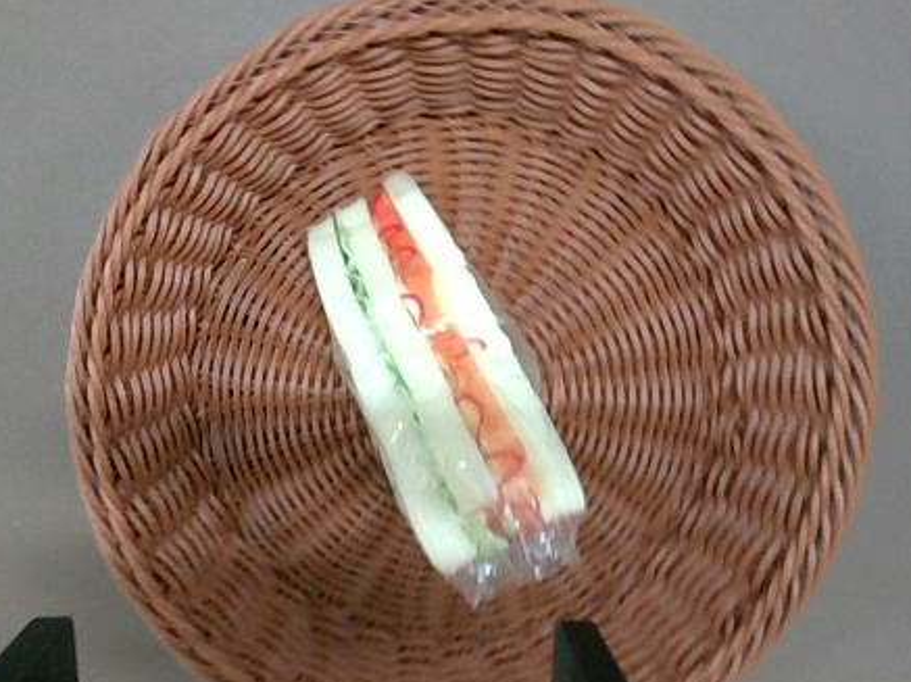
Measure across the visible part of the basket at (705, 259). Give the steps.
Real span ≈ 28.9 cm
Edges: (95, 530), (842, 221)
Span in the image = √((842 - 95)² + (530 - 221)²) = 808 px
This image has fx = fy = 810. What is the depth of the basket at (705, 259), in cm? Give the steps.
Distance from the camera = focal length × real span / span in the image = 810 × 28.9 / 808 = 29.0 cm
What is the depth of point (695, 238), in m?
0.319
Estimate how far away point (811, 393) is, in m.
0.295
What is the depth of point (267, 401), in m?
0.333
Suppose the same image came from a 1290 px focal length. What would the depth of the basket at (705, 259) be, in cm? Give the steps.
Distance from the camera = focal length × real span / span in the image = 1290 × 28.9 / 808 = 46.1 cm
